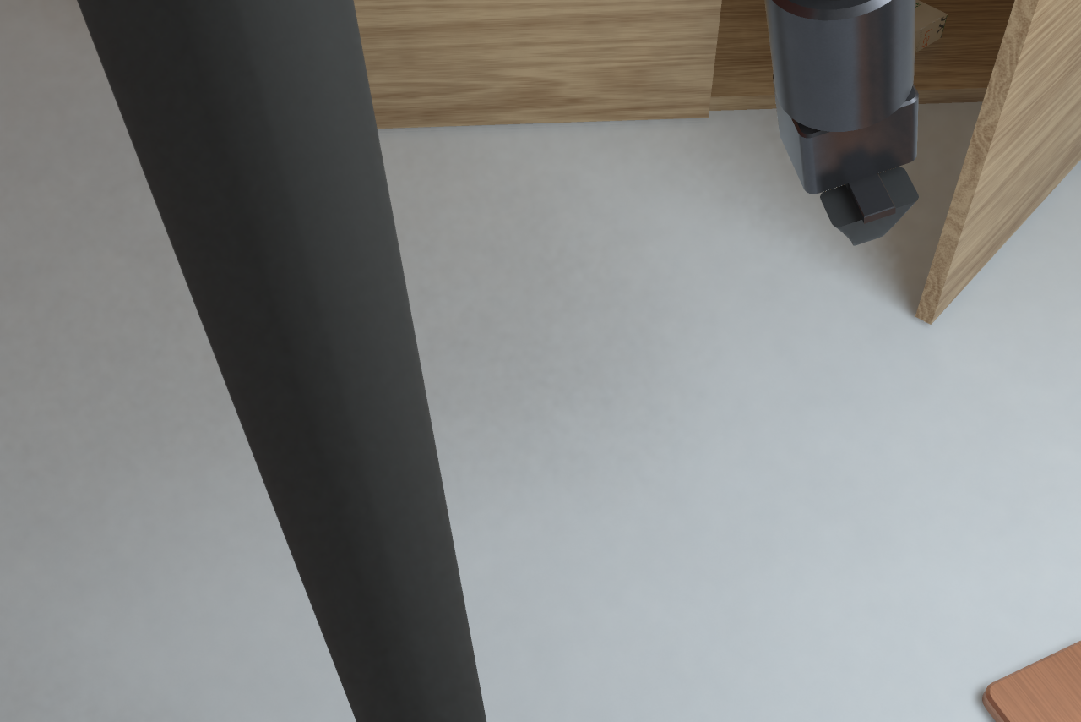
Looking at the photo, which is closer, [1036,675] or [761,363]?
[1036,675]

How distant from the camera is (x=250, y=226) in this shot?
22.6 cm

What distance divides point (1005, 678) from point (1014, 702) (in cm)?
1.6

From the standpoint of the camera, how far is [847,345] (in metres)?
0.92

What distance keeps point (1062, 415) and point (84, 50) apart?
0.99 m

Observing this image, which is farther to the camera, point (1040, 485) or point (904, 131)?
point (1040, 485)

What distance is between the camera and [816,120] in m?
0.54

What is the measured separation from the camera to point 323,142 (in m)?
0.22

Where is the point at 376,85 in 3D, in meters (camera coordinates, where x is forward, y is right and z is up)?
(1.083, -0.151, 0.253)

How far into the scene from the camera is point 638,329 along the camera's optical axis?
93.6cm

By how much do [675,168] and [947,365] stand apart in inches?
12.27

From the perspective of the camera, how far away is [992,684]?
712 mm

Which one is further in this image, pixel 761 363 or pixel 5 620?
pixel 761 363

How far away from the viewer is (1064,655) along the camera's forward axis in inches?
28.50

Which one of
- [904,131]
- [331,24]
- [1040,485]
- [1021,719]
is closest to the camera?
[331,24]

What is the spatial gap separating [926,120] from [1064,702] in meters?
0.61

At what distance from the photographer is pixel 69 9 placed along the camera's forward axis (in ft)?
4.18

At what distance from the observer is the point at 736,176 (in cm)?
106.8

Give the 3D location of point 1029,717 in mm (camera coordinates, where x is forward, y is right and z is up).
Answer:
(696, 290, -211)

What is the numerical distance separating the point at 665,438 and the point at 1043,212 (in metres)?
0.43

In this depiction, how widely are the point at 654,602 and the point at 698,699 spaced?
0.07 meters

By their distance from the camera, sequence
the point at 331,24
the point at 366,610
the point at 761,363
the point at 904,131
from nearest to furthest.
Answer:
the point at 331,24 < the point at 366,610 < the point at 904,131 < the point at 761,363

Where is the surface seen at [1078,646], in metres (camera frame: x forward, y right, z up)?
(0.728, 0.333, -0.176)
